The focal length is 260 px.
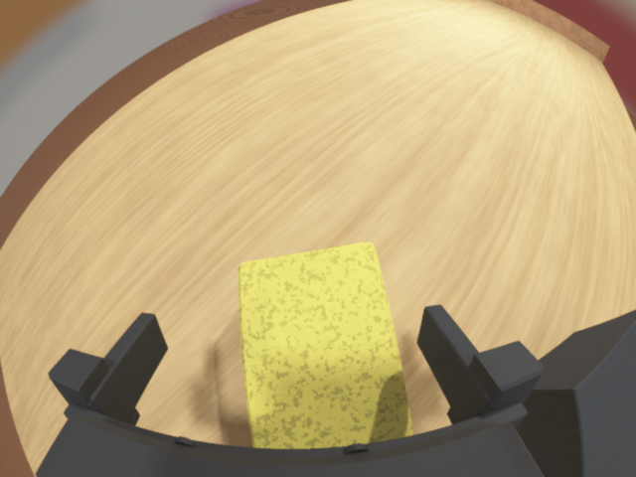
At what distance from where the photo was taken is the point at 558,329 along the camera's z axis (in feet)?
0.385

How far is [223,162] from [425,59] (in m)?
0.310

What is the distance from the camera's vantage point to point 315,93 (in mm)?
251

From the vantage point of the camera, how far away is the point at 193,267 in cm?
16.8

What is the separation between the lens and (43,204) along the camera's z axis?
24.6 cm

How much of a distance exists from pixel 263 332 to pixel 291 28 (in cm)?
53.1

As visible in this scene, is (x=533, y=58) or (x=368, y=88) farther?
(x=533, y=58)

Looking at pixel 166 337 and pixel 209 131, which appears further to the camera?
pixel 209 131

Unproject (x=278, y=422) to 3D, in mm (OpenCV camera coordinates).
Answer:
(-17, 80, 92)

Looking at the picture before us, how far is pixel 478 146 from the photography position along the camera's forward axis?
0.646 ft

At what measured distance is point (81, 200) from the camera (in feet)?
0.742

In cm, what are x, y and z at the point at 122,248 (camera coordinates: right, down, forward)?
(-17.1, 0.9, 18.3)

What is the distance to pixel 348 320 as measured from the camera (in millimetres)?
112

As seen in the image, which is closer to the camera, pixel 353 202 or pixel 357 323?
pixel 357 323

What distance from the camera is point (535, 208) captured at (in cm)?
16.2

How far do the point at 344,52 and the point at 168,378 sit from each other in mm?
419

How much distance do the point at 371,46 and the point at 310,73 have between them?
12.8 centimetres
